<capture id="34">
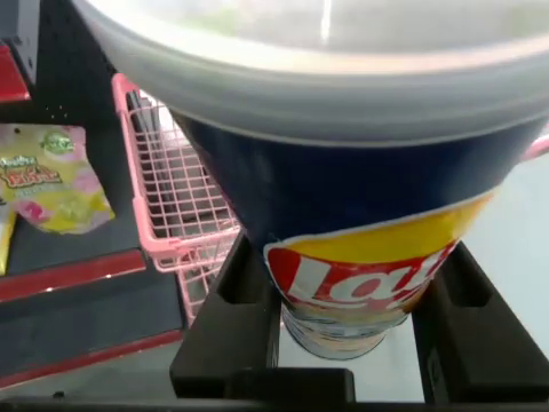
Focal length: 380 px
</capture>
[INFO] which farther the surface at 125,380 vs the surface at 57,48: surface at 125,380
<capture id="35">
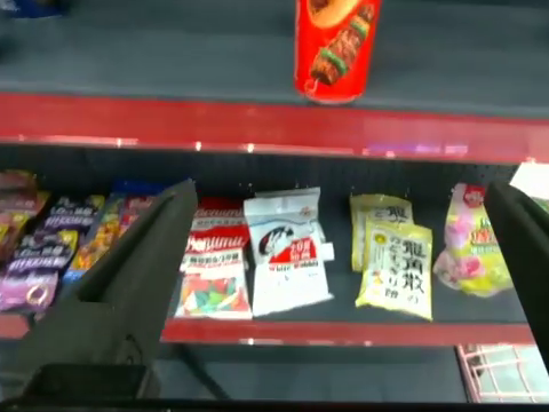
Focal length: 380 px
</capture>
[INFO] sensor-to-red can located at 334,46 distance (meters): 0.286
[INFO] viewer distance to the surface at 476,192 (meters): 0.573
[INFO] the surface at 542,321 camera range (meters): 0.087
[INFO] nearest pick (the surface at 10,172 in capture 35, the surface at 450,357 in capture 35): surface at 10,172 in capture 35
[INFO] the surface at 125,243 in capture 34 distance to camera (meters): 0.672
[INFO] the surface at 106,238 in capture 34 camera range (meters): 0.673
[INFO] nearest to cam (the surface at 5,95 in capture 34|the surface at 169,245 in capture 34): surface at 5,95 in capture 34
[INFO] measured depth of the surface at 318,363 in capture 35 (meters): 0.966
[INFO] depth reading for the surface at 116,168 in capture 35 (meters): 0.796
